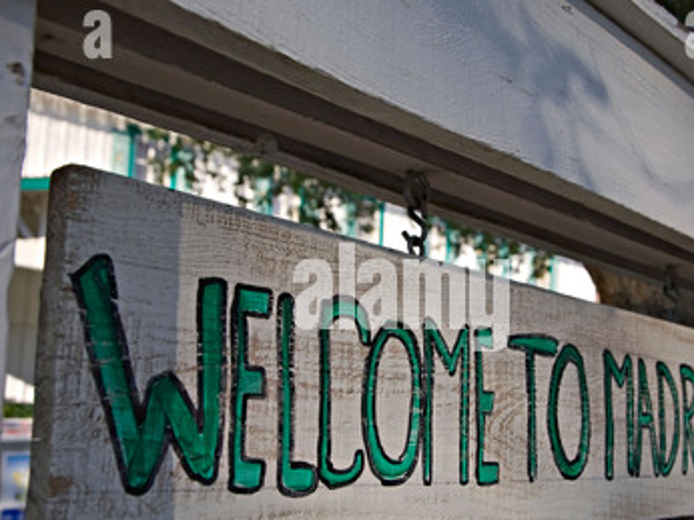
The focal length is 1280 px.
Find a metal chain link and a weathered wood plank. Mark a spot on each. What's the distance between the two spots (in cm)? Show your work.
Metal chain link: at (418, 211), depth ≈ 169.4 cm
Weathered wood plank: at (350, 398), depth ≈ 147.5 cm
Gap in the image plane ≈ 24.8 cm
Depth gap = 169.4 − 147.5 = 21.9 cm
Straight-line distance = √(gap in the image plane² + depth gap²) = √(24.8² + 21.9²) = 33.1 cm
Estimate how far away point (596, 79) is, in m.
1.71
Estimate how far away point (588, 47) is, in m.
1.69
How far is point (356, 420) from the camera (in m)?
1.48
